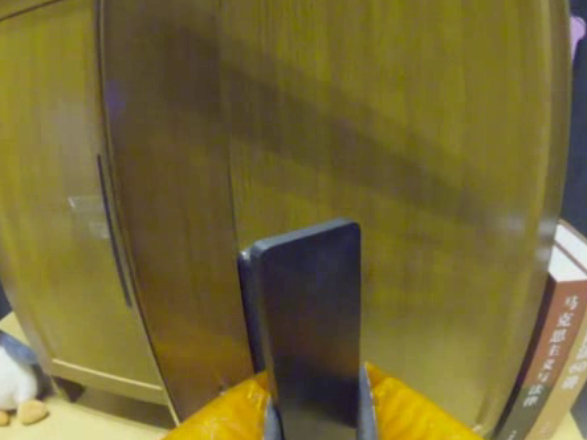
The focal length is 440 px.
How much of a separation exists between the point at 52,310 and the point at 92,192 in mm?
196

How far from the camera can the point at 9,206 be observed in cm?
36.8

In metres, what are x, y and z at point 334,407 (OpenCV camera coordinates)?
(0.012, 0.069, 0.125)

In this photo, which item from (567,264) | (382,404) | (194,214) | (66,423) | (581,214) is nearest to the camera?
(382,404)

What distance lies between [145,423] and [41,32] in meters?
0.571

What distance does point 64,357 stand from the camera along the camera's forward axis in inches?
18.37

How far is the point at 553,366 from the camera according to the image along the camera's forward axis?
1.172 ft

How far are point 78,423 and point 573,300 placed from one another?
66.0 cm

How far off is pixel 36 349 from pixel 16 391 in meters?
0.121

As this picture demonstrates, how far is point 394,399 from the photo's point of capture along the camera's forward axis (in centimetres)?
11.6

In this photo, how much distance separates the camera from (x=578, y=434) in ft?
1.312

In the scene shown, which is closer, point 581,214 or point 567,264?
point 567,264

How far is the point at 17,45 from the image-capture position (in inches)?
11.68

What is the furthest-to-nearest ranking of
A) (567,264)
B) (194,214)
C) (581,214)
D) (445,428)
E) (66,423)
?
(581,214) → (66,423) → (567,264) → (194,214) → (445,428)

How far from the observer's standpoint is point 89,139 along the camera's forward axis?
325 mm

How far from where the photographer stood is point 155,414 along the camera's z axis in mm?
547

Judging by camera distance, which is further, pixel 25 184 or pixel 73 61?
pixel 25 184

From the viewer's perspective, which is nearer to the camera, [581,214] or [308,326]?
[308,326]

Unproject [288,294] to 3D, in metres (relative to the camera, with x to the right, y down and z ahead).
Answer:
(-0.001, 0.022, 0.109)

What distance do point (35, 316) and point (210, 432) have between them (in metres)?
0.454

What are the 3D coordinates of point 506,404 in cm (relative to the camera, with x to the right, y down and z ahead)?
(23.9, 24.3, 39.8)

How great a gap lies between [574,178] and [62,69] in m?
1.043

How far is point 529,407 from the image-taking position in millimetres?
387
